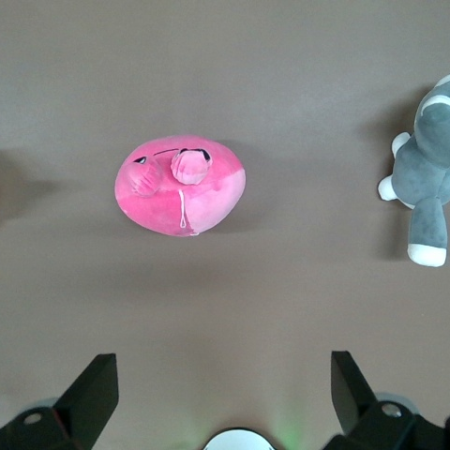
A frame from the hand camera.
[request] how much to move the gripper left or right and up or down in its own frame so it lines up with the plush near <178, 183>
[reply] left 0.076m; up 0.079m
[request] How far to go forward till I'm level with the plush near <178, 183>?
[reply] ~0.311m
